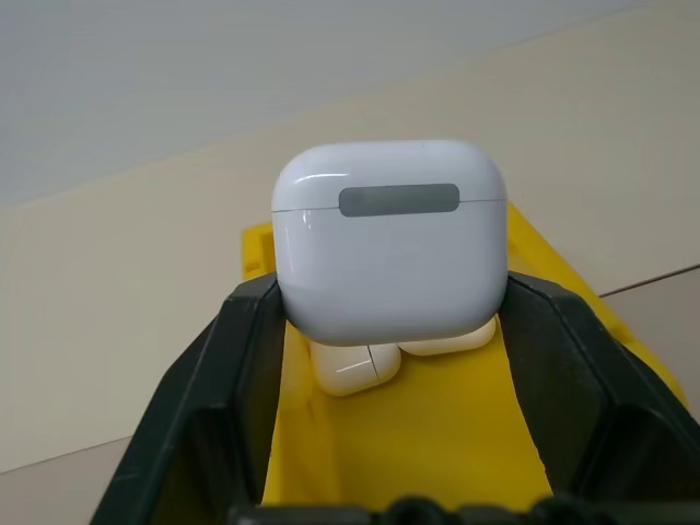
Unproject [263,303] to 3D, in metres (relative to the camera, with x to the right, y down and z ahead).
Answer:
(-0.016, 0.007, 0.081)

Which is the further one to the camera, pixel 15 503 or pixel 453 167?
pixel 15 503

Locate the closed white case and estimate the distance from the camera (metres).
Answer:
[391, 254], 0.086 metres

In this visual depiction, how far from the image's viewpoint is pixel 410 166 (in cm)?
8.5

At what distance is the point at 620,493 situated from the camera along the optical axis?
63 millimetres

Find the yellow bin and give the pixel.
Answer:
(438, 438)

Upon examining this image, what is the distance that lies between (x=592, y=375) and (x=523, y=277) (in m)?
0.033

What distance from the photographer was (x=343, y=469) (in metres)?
0.178

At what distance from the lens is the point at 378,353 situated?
19.3 centimetres

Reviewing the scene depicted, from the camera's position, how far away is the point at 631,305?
0.214 metres

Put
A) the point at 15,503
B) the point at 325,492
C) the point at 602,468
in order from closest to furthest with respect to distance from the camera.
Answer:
the point at 602,468 → the point at 325,492 → the point at 15,503

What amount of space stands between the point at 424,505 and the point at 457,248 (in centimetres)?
5.3

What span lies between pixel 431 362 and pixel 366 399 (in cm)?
3.5

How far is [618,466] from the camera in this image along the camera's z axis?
6.3 centimetres

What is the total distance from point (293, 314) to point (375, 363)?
4.38 inches

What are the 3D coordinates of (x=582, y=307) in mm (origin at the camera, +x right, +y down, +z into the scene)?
(40, 8, 74)

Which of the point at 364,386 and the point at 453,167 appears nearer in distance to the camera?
the point at 453,167

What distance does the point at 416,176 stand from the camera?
85 mm

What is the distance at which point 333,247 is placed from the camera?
0.278ft
